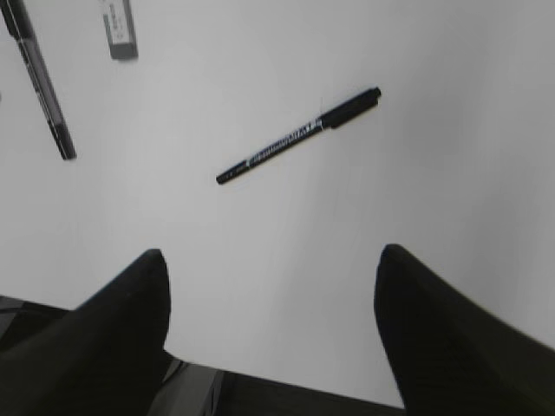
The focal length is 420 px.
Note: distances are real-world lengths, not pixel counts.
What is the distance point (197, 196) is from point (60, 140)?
0.107 m

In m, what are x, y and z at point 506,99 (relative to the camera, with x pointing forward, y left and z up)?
(0.320, -0.170, 0.069)

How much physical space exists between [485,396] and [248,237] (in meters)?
0.281

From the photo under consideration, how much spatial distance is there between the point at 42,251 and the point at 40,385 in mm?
322

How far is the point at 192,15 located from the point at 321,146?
13.2 centimetres

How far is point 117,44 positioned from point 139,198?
113 millimetres

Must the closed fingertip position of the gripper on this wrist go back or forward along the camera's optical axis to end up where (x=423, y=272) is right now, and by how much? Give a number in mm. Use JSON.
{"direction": "back", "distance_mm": 20}

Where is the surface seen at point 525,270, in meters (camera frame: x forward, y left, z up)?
(0.348, -0.200, -0.064)

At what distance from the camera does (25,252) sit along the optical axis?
0.343 meters

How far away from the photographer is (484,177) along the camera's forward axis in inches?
13.08

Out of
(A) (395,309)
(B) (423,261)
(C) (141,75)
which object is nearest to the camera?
(A) (395,309)

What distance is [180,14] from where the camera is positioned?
0.306 m

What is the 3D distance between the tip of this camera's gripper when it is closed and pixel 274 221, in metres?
0.217

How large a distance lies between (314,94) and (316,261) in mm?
132

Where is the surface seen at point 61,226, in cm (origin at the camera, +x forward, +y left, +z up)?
(33.8, 17.2, -2.7)

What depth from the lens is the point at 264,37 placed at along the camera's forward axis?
0.310 m

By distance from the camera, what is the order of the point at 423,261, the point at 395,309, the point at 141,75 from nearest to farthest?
the point at 395,309 < the point at 141,75 < the point at 423,261

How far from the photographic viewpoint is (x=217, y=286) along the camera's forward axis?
1.146ft

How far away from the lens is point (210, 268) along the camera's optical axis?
0.346 meters

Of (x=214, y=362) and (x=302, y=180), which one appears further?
(x=214, y=362)

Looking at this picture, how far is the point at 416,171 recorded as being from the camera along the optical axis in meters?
0.331

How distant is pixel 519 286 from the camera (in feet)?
1.151

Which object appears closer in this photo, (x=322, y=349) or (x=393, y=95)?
(x=393, y=95)

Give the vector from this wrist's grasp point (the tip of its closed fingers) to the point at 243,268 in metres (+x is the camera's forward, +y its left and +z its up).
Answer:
(0.225, 0.028, -0.037)

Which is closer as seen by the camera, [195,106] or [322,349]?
[195,106]

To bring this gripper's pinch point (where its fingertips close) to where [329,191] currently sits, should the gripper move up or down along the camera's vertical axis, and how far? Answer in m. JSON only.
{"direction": "up", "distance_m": 0.026}

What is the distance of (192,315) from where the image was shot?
35.4 centimetres
